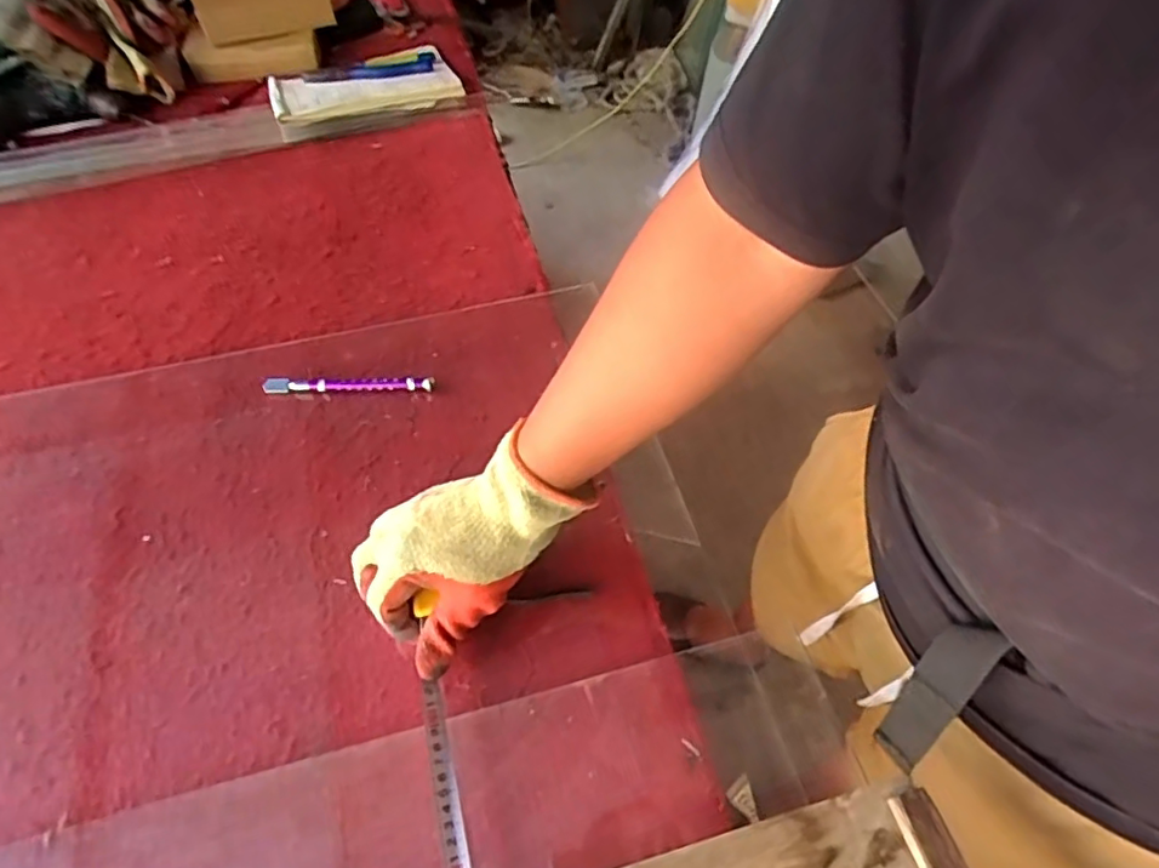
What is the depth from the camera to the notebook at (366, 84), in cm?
111.6
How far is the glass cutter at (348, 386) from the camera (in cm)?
70.6
